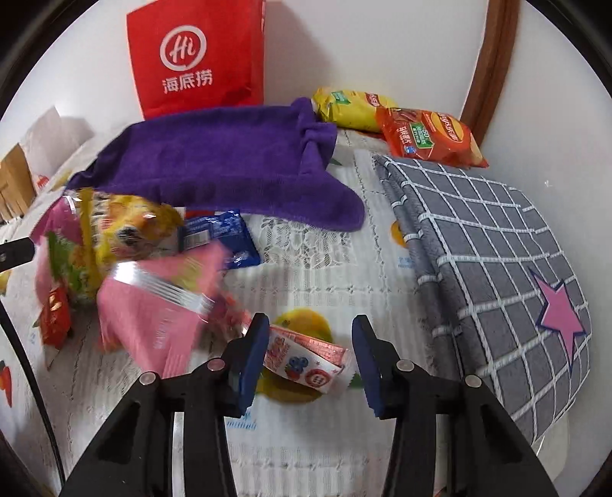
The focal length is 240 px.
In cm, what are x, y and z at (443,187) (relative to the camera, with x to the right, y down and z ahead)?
(14.5, -7.9, 22.0)

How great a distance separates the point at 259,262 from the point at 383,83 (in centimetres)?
46.7

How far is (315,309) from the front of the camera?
0.16 m

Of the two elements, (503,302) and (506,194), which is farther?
(506,194)

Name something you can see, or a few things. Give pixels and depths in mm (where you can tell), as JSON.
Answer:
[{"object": "towel", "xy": [230, 161], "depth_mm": 254}, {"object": "small sachet", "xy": [306, 359], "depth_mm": 104}, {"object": "red bag", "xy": [199, 57]}, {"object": "tablecloth", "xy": [306, 451], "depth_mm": 102}]

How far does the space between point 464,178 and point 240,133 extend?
0.32 meters

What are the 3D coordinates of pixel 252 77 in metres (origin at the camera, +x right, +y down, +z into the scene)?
(-0.095, -0.296, 0.286)

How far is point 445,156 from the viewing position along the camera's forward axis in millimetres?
283

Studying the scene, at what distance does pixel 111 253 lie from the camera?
10.2cm

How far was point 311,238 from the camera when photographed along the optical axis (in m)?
0.20

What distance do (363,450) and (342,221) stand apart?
0.18 m

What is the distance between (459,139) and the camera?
0.28 m

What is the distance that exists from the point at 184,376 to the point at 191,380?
0.01 metres

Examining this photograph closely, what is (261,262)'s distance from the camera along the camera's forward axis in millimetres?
178

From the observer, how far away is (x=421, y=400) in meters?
0.06

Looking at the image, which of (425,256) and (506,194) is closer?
(425,256)

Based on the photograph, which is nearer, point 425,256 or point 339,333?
point 339,333

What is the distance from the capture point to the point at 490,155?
384mm
